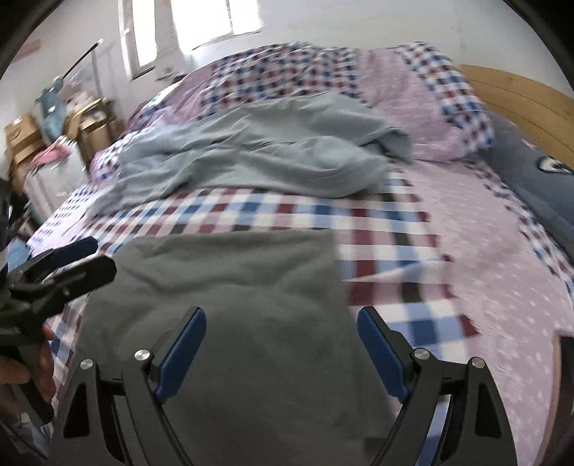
- d(the surface at (118, 173), the folded grey garment @ (229, 315)): 61.7 cm.
